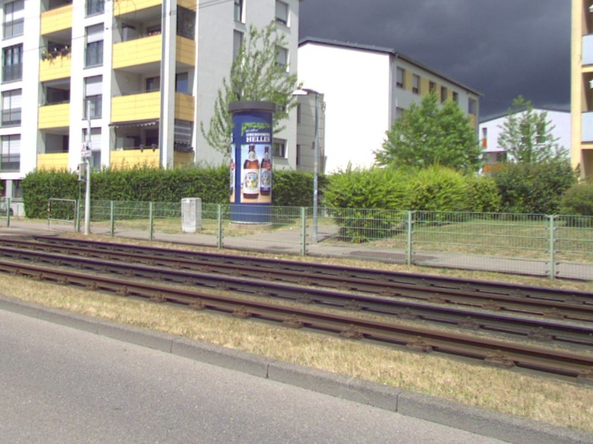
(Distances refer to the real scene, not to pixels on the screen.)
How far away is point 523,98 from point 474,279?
38.4 meters

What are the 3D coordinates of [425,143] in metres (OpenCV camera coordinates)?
(6.42, -3.94, 32.30)

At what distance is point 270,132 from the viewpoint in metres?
19.7

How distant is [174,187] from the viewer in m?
23.5

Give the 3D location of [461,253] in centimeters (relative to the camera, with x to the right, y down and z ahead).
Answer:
(371, 67, 1496)

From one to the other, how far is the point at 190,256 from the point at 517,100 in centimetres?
3758

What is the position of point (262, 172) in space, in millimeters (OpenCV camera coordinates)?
(-1126, -1530, 19389)

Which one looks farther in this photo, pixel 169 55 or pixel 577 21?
pixel 169 55

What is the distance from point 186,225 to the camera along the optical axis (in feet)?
63.5

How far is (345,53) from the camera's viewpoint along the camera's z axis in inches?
1672

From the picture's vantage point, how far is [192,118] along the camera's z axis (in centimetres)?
2937

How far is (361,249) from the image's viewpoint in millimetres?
15592

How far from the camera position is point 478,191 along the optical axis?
844 inches

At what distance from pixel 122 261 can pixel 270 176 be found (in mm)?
7710

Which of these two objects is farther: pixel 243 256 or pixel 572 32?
pixel 572 32

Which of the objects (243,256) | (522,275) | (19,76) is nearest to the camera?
(522,275)

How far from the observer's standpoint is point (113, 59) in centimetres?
2954

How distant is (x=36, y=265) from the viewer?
10.1 meters

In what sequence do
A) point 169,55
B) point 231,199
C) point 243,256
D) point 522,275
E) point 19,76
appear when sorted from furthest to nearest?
point 19,76 > point 169,55 > point 231,199 > point 243,256 > point 522,275

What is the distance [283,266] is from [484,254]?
4855 millimetres

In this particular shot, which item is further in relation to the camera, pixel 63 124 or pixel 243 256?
pixel 63 124

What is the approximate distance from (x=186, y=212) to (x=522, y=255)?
9.70 meters

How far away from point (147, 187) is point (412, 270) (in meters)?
14.7
